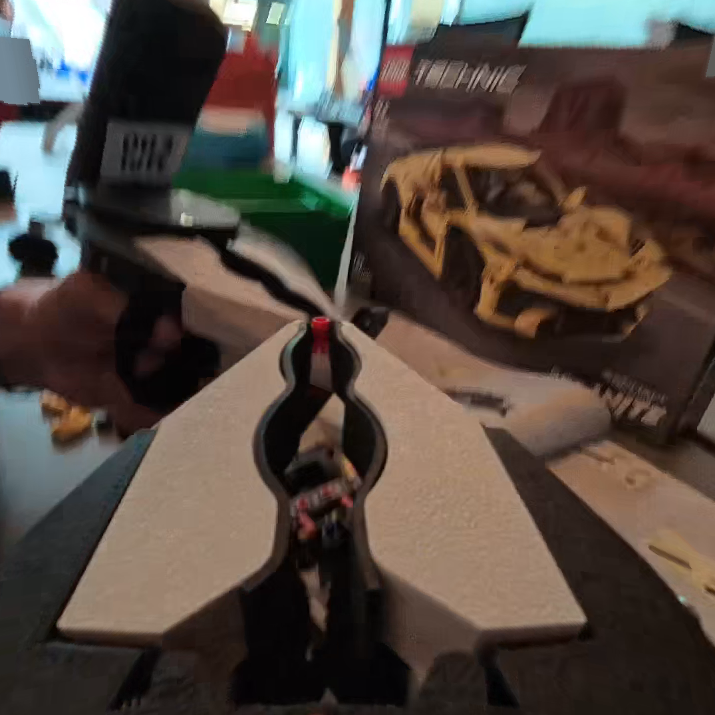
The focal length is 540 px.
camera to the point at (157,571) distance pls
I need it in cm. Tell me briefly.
The point at (157,571) appears at a camera distance of 7cm.

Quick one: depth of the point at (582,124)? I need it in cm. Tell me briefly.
The point at (582,124) is at a depth of 42cm.

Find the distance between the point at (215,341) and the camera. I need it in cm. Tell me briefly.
The point at (215,341) lies at roughly 18cm from the camera.

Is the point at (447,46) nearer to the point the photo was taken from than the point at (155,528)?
No

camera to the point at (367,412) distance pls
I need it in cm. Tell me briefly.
The estimated depth of the point at (367,412) from the camera is 10cm.

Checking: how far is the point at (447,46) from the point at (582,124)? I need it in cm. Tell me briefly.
distance from the point at (447,46) to the point at (582,124) is roughly 16cm

